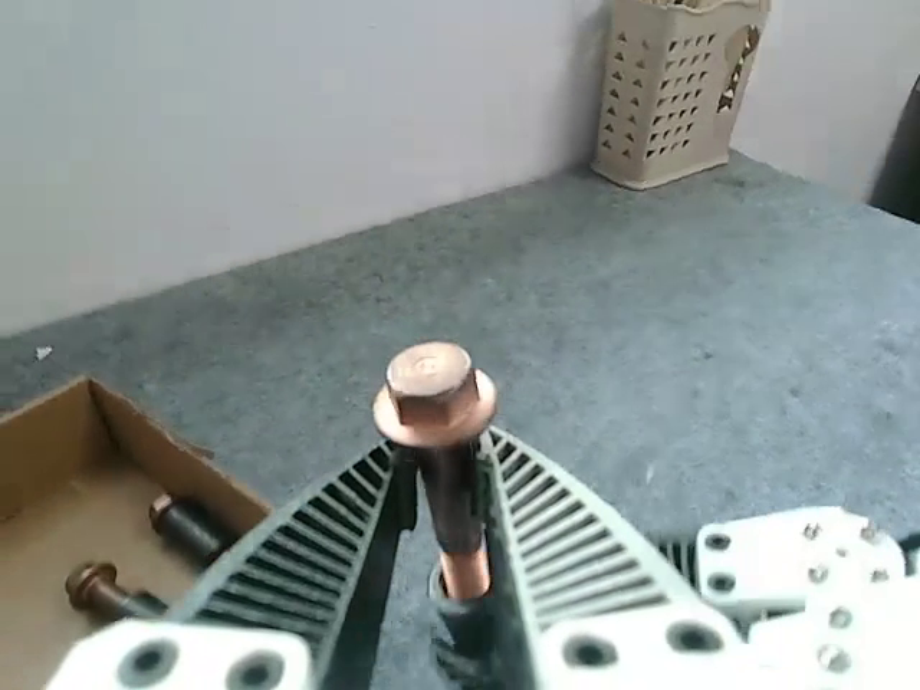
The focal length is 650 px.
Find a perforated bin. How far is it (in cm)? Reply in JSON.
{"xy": [679, 79], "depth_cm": 56.0}
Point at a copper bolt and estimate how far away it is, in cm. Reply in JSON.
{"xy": [434, 396], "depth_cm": 11.3}
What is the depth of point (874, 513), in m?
0.32
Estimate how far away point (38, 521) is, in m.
0.30
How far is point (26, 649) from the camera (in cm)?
25.4
